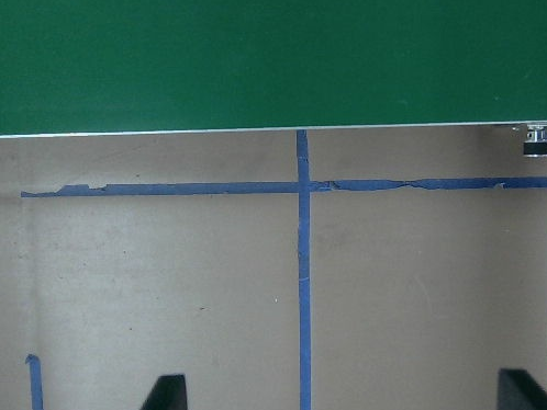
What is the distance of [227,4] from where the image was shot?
37.8cm

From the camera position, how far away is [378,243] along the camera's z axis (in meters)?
0.47

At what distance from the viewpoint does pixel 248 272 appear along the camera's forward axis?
471 millimetres

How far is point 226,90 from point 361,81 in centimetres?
10.1

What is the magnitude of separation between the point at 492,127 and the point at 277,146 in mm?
195

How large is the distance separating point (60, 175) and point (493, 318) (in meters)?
0.42

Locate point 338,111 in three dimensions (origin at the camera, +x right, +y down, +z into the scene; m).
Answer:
(0.049, -0.071, 0.381)

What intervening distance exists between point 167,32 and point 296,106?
0.360ft

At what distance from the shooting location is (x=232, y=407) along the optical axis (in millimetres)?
486

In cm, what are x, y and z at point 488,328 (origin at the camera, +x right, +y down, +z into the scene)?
(20.2, 11.6, 47.2)

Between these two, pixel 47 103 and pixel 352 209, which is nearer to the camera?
pixel 47 103

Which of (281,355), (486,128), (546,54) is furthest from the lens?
(281,355)

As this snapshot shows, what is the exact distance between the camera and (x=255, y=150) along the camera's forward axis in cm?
45.8

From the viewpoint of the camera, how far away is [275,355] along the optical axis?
47.9cm

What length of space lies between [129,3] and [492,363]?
0.44 metres

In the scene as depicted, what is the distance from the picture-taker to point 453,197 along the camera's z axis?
0.46 metres

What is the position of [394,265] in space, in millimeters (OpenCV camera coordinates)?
(112, 56, 467)

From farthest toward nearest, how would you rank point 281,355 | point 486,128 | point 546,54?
point 281,355 → point 486,128 → point 546,54

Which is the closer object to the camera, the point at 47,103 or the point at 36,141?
the point at 47,103

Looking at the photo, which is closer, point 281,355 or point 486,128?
point 486,128

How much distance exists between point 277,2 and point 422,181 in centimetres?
20.1

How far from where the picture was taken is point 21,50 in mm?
385

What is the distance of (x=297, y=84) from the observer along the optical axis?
15.00 inches
